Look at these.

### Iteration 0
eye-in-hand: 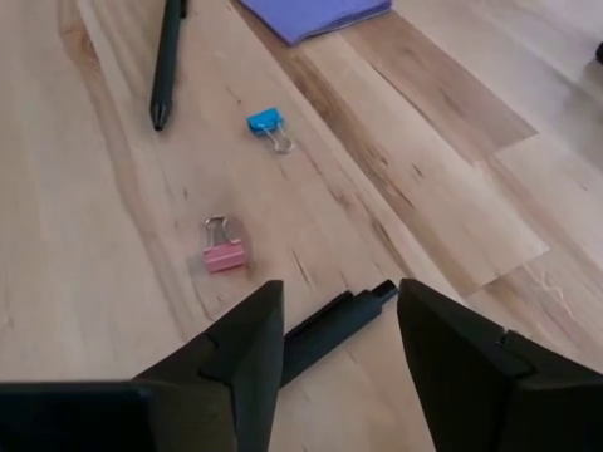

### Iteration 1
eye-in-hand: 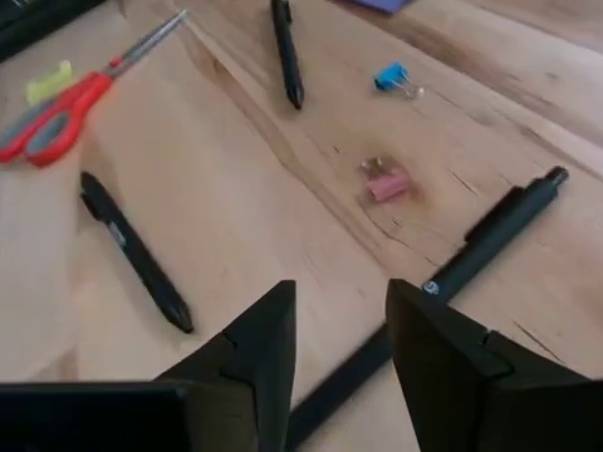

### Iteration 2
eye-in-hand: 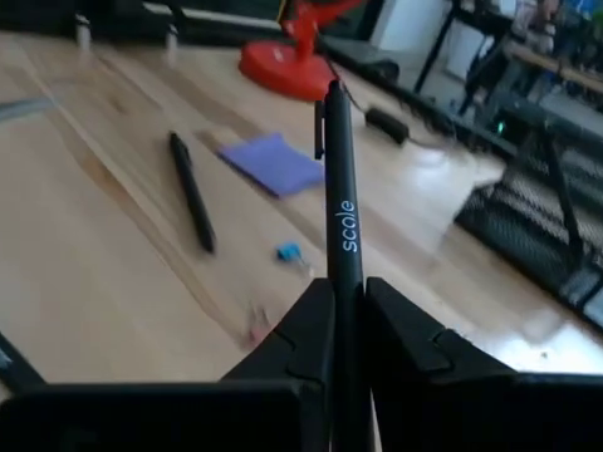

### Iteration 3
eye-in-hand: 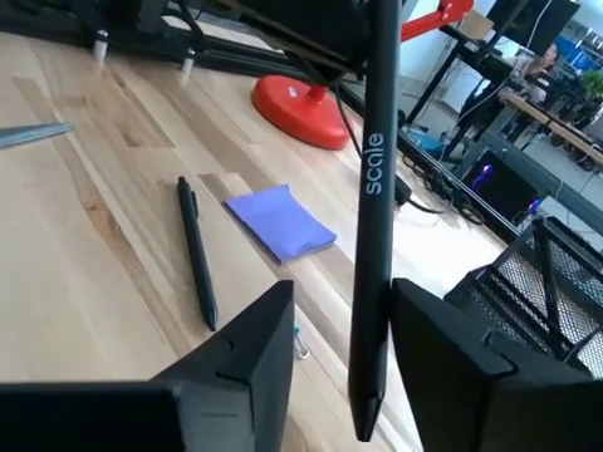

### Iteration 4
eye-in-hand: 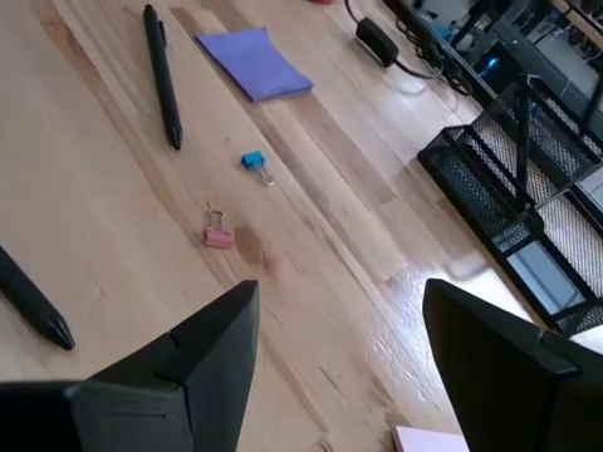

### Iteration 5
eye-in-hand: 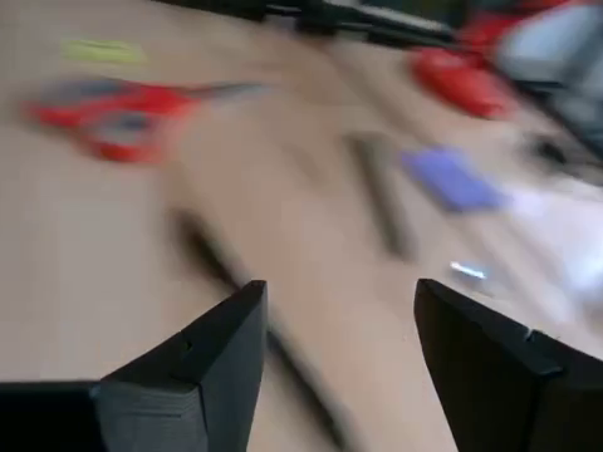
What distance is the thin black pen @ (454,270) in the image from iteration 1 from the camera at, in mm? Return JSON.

{"result_mm": 134}

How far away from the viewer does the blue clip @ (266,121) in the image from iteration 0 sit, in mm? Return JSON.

{"result_mm": 191}

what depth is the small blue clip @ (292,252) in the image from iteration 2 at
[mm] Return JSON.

{"result_mm": 264}

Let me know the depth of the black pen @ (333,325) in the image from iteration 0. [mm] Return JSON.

{"result_mm": 133}

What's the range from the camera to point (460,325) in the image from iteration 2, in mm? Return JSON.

{"result_mm": 263}

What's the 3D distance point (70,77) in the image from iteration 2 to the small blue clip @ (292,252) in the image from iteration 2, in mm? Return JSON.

{"result_mm": 281}

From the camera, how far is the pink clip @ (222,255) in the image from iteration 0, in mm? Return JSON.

{"result_mm": 153}

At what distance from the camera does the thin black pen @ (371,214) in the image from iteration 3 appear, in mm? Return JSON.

{"result_mm": 105}

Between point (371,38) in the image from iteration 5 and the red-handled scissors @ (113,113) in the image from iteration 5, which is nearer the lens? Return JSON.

{"result": "red-handled scissors @ (113,113) in the image from iteration 5"}

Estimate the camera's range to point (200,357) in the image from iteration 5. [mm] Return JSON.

{"result_mm": 65}

